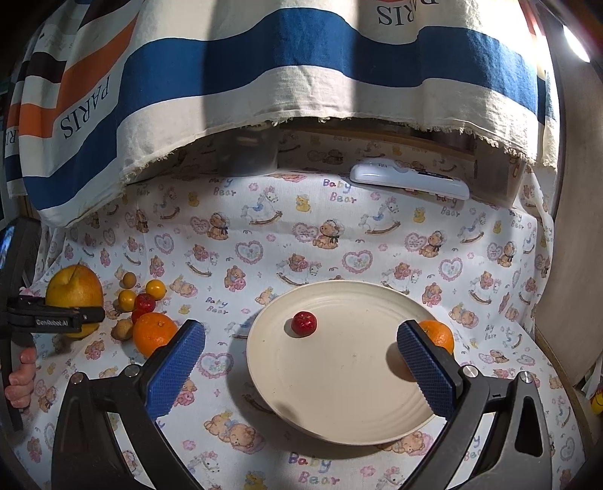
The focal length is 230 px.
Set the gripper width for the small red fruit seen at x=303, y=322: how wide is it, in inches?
1.1 in

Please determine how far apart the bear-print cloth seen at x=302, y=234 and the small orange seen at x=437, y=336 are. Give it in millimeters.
181 mm

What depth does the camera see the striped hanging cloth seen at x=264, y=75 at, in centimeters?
15.1 cm

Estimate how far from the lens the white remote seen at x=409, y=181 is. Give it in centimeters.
21.6 cm

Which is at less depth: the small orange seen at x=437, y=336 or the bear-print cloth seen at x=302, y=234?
the small orange

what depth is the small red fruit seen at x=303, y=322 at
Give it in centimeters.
22.3 cm

